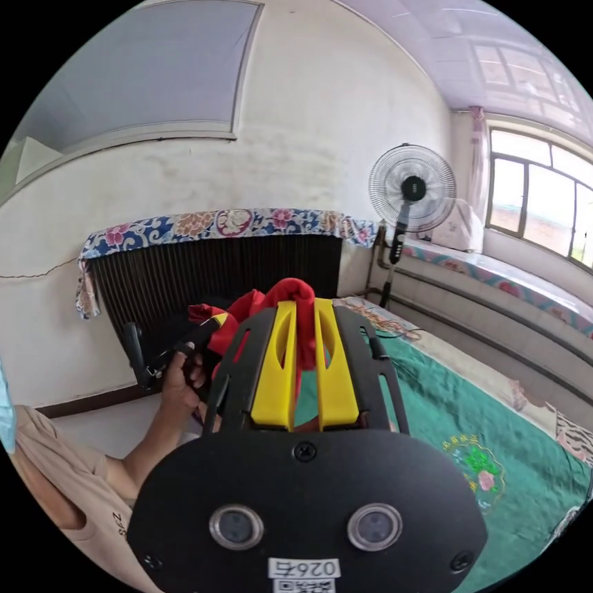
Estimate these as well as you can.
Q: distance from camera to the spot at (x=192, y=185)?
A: Roughly 35.1 inches
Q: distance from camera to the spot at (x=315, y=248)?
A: Roughly 52.0 inches
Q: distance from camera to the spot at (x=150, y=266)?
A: Roughly 33.4 inches
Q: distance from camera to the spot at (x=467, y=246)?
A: Roughly 65.9 inches
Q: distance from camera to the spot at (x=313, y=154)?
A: Roughly 44.1 inches
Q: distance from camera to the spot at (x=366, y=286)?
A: Roughly 78.6 inches
